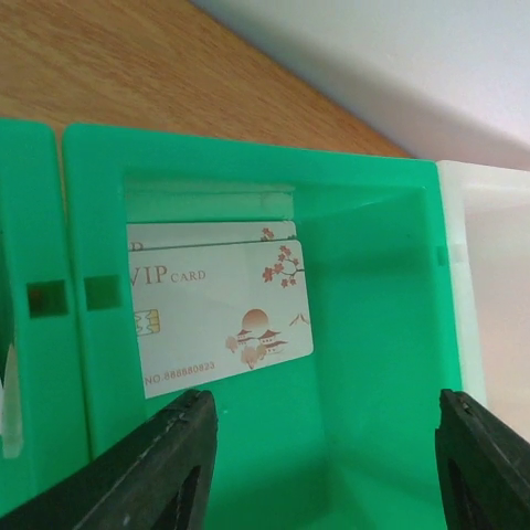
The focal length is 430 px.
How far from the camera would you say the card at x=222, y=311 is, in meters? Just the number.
0.180
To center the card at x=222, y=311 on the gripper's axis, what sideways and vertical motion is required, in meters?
0.044 left; 0.025 down
